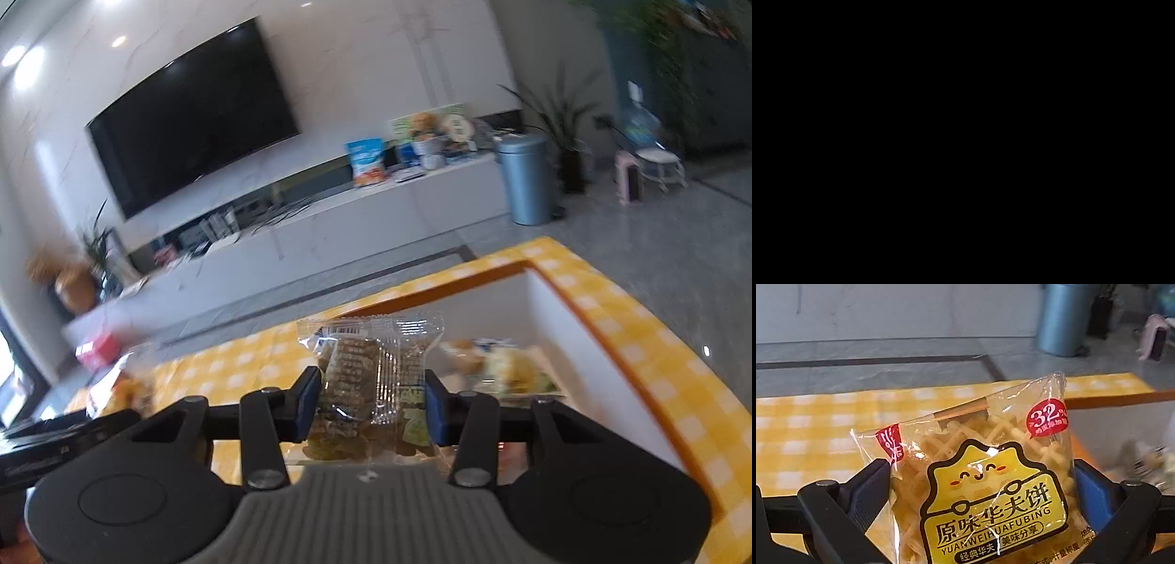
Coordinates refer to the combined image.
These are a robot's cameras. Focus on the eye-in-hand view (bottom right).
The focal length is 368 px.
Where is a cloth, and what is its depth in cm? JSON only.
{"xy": [834, 401], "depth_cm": 49.2}
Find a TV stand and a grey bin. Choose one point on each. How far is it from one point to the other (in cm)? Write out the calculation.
TV stand: at (824, 302), depth ≈ 145.2 cm
Grey bin: at (1064, 311), depth ≈ 162.1 cm
Difference in the image plane ≈ 105.0 cm
Depth difference = 162.1 − 145.2 = 16.9 cm
Total distance = √(difference in the image plane² + depth difference²) = √(105.0² + 16.9²) = 106.4 cm
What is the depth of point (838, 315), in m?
1.502
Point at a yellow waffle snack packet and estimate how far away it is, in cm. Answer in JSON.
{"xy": [990, 493], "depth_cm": 12.3}
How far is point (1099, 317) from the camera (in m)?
1.952
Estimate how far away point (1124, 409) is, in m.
0.389
